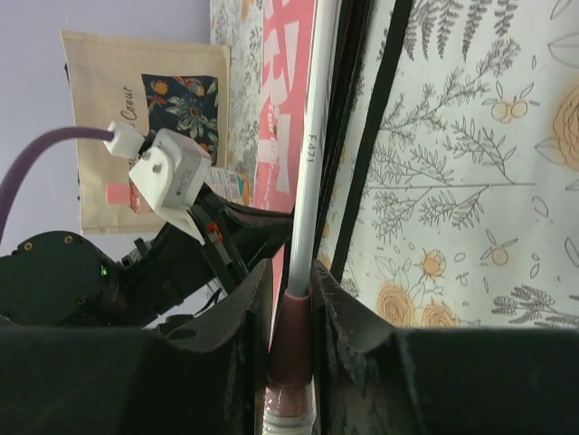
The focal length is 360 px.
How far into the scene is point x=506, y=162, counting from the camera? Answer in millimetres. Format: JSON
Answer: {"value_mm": 183}
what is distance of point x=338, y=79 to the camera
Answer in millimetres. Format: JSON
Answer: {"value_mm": 306}
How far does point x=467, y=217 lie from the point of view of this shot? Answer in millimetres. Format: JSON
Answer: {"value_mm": 205}
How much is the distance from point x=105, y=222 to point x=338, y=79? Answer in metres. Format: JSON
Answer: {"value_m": 0.469}
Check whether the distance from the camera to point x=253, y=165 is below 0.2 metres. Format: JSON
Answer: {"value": false}
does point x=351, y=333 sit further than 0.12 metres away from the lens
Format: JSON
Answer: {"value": false}
